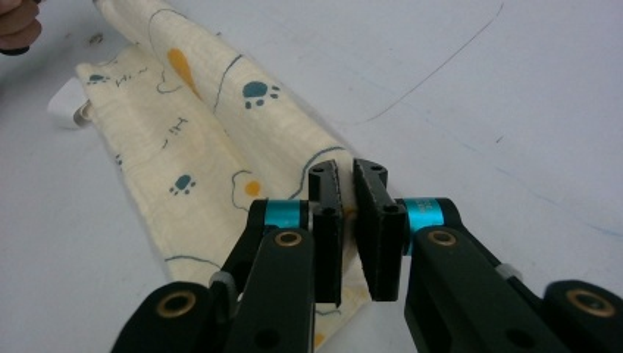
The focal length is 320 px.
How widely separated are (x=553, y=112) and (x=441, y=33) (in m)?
0.082

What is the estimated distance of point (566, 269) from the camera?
0.123m

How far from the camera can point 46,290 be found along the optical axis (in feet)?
0.618

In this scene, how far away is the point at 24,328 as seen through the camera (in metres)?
0.180

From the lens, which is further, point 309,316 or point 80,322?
point 80,322

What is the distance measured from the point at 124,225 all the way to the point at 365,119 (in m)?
0.160

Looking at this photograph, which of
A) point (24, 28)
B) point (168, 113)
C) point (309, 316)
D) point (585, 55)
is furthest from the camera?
point (24, 28)

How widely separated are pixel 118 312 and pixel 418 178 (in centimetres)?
17.1

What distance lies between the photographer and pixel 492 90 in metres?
0.170

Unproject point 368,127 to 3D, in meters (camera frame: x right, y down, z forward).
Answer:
(0.032, -0.028, 0.181)

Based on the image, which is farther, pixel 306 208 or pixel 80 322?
pixel 80 322

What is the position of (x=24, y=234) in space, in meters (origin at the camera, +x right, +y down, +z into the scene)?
(-0.196, 0.040, 0.217)

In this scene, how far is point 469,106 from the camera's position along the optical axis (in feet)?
0.555

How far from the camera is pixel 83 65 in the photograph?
285 mm

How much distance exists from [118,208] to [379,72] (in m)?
0.187

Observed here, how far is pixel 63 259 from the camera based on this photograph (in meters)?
0.196

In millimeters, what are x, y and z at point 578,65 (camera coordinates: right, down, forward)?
(138, -57, 163)

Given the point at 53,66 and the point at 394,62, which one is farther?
the point at 53,66

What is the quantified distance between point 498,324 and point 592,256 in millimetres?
112

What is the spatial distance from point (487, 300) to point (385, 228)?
1.10 inches

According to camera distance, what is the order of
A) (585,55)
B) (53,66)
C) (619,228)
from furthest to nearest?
(53,66), (585,55), (619,228)

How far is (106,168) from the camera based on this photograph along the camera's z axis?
0.740 ft

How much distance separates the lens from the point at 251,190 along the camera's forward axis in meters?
0.181
